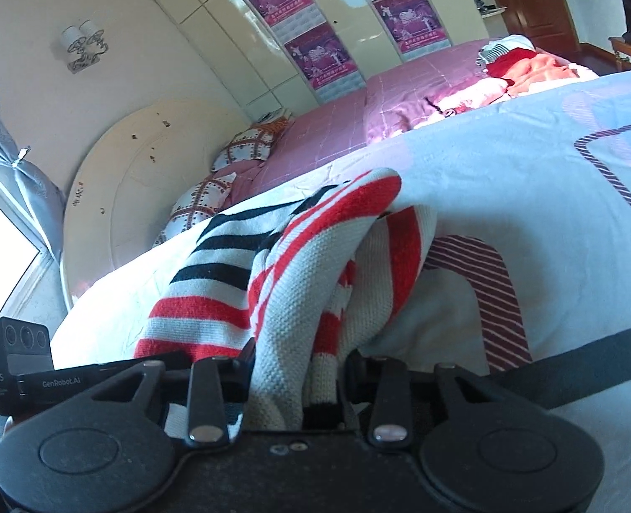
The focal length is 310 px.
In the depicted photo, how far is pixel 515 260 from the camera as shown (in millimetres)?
164

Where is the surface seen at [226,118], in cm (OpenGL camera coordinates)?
(-65.4, 104.1, -212.6)

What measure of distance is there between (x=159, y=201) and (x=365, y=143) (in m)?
1.041

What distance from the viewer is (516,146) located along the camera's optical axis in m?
0.230

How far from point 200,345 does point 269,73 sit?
2536 mm

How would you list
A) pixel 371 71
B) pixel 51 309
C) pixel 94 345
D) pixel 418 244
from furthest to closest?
pixel 371 71
pixel 51 309
pixel 94 345
pixel 418 244

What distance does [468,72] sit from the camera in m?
1.022

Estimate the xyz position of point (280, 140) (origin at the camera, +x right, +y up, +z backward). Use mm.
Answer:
(-201, 691, -1762)

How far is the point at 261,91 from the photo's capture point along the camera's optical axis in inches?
90.38

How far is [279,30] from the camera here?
1.912 meters

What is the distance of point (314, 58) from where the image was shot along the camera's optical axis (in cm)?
206.2

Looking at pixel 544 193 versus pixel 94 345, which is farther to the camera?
pixel 94 345

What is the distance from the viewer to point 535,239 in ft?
0.542

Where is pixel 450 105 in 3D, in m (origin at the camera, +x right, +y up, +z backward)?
(0.436, 0.488, -0.856)

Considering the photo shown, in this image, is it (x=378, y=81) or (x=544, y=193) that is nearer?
(x=544, y=193)

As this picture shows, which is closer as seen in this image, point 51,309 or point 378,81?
point 51,309

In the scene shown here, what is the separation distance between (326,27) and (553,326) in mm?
2457

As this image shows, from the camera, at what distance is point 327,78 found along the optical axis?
2172 mm

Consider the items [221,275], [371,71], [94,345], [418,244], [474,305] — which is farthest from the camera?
[371,71]

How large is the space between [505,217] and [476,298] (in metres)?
0.071

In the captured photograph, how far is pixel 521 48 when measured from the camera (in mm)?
843

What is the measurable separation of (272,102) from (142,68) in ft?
3.637

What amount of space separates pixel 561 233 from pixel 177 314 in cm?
25.0
